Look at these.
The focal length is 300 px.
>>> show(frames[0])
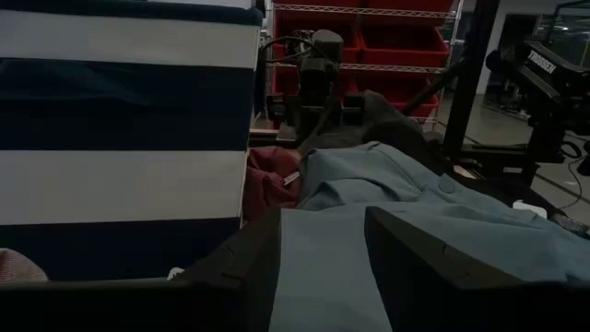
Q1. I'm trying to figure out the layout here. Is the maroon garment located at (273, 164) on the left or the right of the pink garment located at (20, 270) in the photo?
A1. right

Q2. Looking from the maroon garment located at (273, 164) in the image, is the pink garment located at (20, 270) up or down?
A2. down

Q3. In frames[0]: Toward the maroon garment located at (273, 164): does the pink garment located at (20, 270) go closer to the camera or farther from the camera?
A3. farther

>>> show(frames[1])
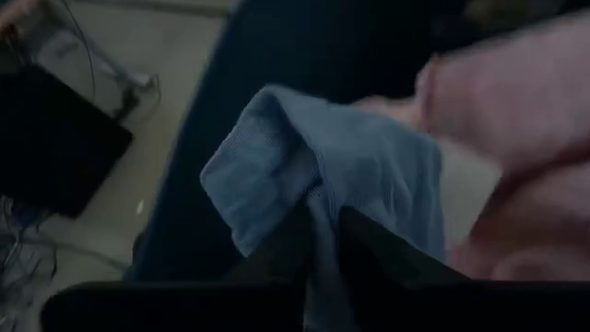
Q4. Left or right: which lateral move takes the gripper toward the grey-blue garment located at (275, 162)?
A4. left

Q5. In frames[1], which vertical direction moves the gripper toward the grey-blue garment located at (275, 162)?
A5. up

